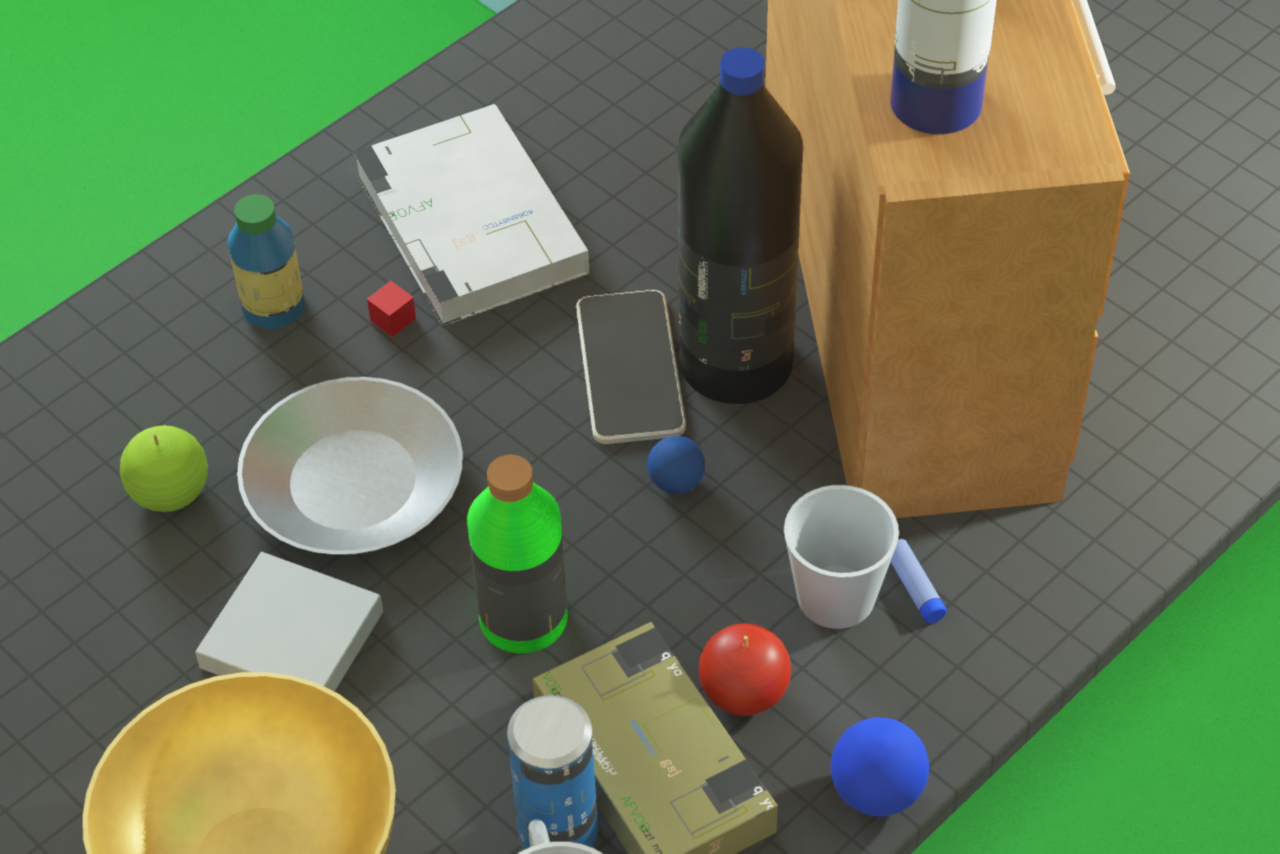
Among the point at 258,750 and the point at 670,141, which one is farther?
the point at 670,141

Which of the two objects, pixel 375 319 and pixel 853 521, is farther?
pixel 375 319

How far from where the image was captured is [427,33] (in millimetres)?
3427

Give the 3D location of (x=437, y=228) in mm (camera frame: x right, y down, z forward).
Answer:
(-162, -158, 1960)

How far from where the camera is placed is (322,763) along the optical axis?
165.3cm

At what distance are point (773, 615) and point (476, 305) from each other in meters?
0.37

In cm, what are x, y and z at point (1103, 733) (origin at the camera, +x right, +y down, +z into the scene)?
(50.9, 33.6, 269.5)

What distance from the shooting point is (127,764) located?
1.62 m

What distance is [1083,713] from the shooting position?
2712 millimetres

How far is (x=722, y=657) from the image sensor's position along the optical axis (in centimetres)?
166.7

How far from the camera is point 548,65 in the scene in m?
2.12

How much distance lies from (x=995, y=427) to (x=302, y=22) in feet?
6.38

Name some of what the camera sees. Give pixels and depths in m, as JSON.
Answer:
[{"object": "ball", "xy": [676, 465], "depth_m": 1.792}, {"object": "can", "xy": [553, 770], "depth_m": 1.530}]

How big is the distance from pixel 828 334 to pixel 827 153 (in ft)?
0.50

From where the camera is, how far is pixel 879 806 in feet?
5.29

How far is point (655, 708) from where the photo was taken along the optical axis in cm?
166.3

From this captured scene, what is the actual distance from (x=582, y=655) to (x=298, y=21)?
6.400 ft

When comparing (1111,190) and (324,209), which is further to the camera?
(324,209)
